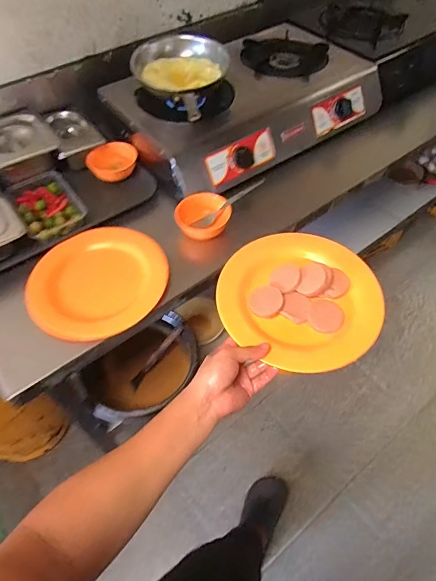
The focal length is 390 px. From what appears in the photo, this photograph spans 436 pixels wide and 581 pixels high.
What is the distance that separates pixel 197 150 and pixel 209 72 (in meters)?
0.21

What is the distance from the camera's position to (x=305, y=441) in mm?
1353

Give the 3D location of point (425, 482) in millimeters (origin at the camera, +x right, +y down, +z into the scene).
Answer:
(669, 619, 1266)

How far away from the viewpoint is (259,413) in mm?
1409

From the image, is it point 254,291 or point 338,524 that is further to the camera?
point 338,524

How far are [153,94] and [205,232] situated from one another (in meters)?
0.33

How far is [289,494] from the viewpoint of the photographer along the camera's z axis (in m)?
1.27

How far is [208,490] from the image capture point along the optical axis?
4.192ft

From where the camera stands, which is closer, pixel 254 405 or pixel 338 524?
pixel 338 524

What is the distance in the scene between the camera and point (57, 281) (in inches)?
28.26

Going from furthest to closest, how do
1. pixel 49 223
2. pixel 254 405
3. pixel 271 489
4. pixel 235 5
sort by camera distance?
pixel 254 405, pixel 271 489, pixel 235 5, pixel 49 223

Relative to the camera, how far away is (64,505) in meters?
0.37

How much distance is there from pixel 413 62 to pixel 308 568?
55.49 inches

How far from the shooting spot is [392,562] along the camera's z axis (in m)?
1.16

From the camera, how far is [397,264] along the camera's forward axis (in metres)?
1.72

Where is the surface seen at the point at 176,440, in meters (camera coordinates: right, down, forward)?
(-0.048, 0.171, 0.448)

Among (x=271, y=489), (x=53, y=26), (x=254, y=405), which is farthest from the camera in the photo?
(x=254, y=405)

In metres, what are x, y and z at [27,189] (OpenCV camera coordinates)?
(-0.399, -0.212, 0.825)

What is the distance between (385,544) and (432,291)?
0.99m

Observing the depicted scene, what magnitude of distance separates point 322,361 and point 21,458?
1054 millimetres

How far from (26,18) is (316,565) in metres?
1.58

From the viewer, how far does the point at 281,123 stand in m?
0.86

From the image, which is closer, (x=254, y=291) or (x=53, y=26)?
(x=254, y=291)
